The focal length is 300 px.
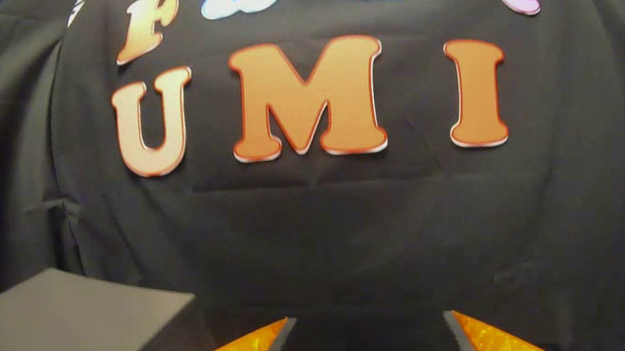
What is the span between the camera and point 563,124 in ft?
1.978

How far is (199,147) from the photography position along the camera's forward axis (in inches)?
29.61

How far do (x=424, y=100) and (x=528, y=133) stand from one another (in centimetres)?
30.8

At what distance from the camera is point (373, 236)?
717 millimetres

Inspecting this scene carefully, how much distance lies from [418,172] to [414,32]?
0.417 metres

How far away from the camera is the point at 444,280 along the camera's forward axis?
708 millimetres

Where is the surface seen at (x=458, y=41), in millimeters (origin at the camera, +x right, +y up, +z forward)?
(356, 412, 631)

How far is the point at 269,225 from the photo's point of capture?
2.454ft

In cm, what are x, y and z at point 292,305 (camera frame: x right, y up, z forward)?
(-7.2, -41.4, 76.8)

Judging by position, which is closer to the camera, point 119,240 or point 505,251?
point 505,251

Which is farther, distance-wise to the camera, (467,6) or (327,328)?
(327,328)

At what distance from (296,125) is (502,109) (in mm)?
526

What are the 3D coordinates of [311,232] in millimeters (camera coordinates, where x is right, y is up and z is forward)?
(-5, -164, 736)

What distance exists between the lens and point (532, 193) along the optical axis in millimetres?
647

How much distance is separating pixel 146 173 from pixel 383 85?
2.338 feet

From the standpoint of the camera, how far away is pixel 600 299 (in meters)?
0.594

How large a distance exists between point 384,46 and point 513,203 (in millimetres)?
579

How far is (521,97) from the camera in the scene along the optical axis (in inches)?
24.51

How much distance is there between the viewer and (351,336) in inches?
29.82

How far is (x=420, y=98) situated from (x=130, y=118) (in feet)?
2.752

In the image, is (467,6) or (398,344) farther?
(398,344)
